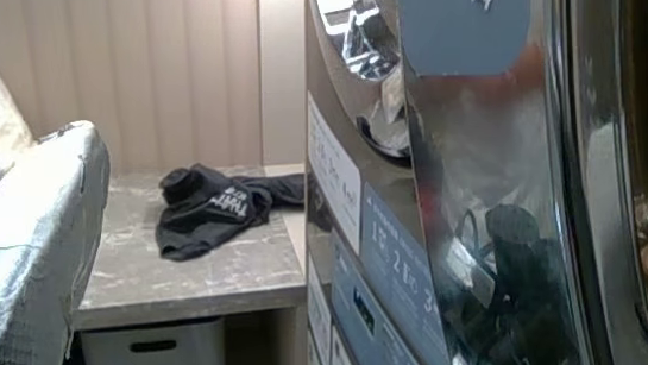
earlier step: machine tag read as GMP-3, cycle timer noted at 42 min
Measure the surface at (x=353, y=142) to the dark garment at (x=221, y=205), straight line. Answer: 0.643 m
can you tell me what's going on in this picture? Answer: a black garment with white lettering lies on a grey counter, with a silvery padded-looking thing at the left and a shiny machine with printed labels close up on the right.
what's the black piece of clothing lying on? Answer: it's lying on a grey, marbled-looking counter.
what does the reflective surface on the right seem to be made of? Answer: it looks like shiny, polished metal.
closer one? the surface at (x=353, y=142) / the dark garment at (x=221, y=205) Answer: the surface at (x=353, y=142)
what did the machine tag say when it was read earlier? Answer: it said GMP-3
